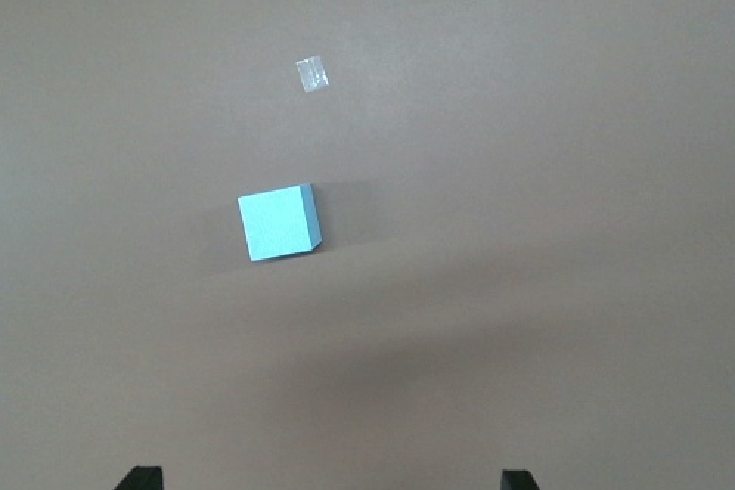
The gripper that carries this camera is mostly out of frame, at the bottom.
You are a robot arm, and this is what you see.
In the wrist camera view, aligning the jaws with the blue block at (279, 217) takes a move of 2.9 inches left and 2.9 inches up.
To be level with the blue block at (279, 217), the gripper must still advance 14.3 inches.
